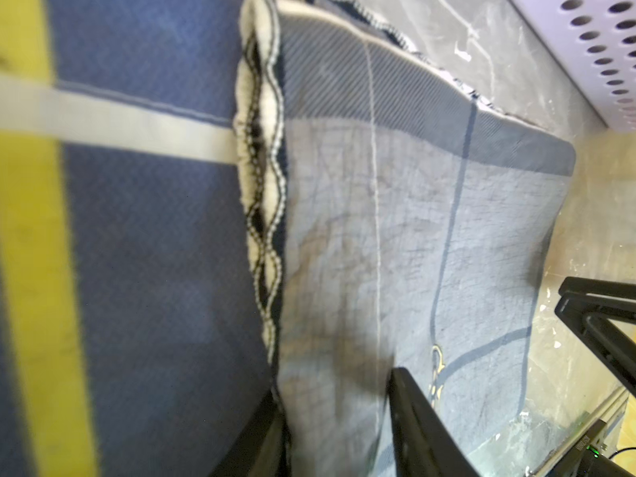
The depth of point [627, 443] is 50.3 cm.
In camera coordinates, point [376, 186] has a depth of 8.7 cm.
Point [35, 434] is at a depth of 6.2 cm.
